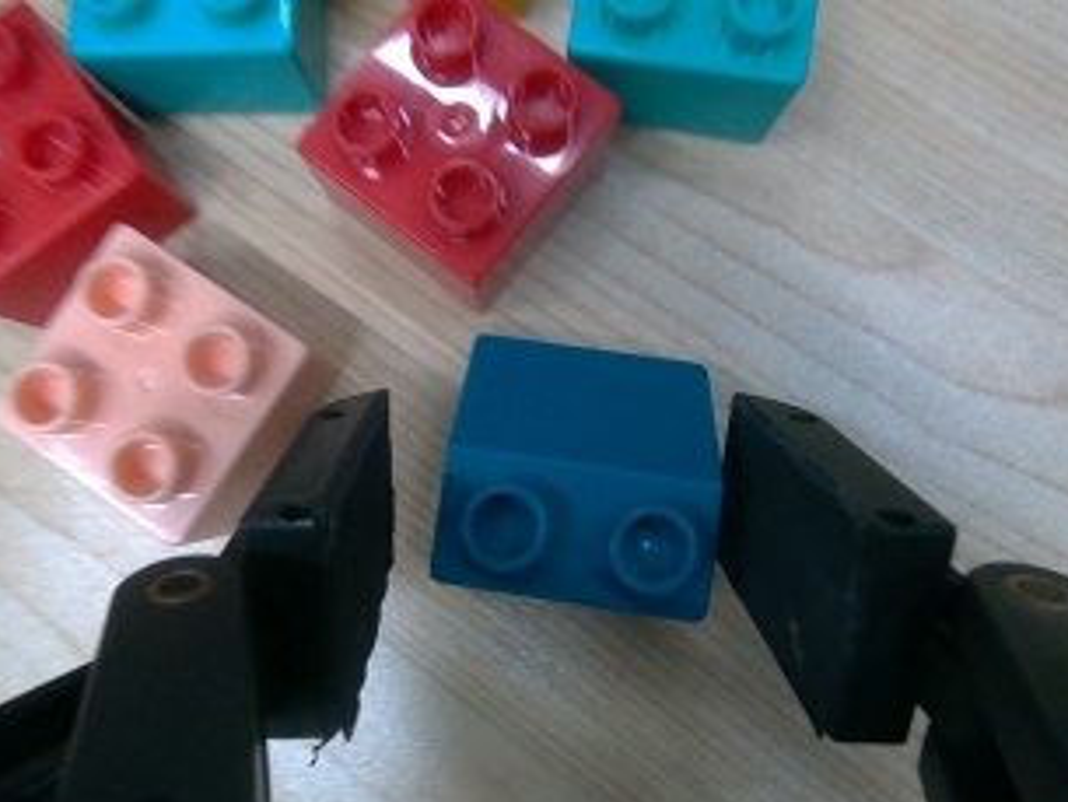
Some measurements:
The pink brick seen at (x=159, y=376) appears at a camera distance of 3.9in.
The range from the camera to the dark blue brick seen at (x=583, y=474) is 3.4in.
The 3D distance between the red brick seen at (x=463, y=134) and the pink brick seen at (x=159, y=376) comes to 2.0in.
The real width of the dark blue brick seen at (x=583, y=474) is roughly 1.2in.
